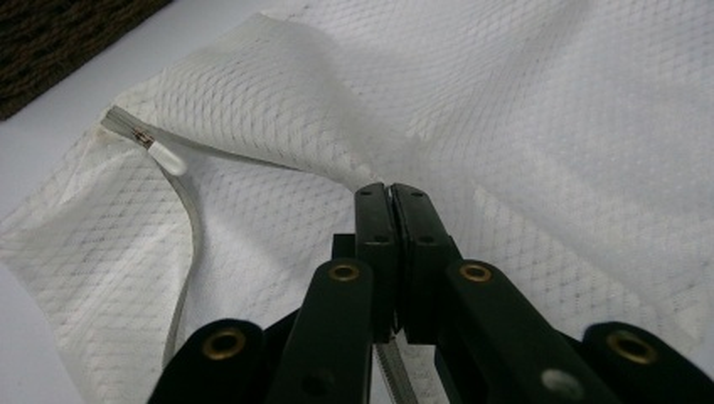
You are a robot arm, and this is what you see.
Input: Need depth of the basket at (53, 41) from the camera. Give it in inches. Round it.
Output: approx. 9 inches
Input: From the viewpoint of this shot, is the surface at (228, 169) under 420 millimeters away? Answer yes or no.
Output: yes
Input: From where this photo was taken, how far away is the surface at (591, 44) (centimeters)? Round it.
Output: approx. 21 centimeters
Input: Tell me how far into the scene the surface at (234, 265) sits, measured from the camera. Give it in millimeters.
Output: approx. 184 millimeters
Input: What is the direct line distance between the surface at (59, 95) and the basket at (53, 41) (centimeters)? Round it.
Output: approx. 3 centimeters
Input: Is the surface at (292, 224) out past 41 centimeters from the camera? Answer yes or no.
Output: no
